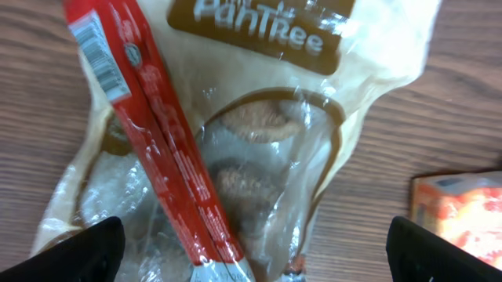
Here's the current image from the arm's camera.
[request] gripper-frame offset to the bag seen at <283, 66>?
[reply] Move 1.3 centimeters right, 5.5 centimeters up and 3.2 centimeters forward.
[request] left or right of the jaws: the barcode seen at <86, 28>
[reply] From what I can see, left.
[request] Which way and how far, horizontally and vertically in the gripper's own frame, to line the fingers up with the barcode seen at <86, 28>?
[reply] Shift 6.2 centimeters left and 6.9 centimeters up.
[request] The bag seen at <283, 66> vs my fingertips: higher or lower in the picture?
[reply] In the picture, the bag seen at <283, 66> appears higher than the fingertips.
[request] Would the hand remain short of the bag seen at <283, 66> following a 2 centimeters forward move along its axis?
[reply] yep
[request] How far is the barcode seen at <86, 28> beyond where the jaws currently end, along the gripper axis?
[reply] 3.4 centimeters forward.
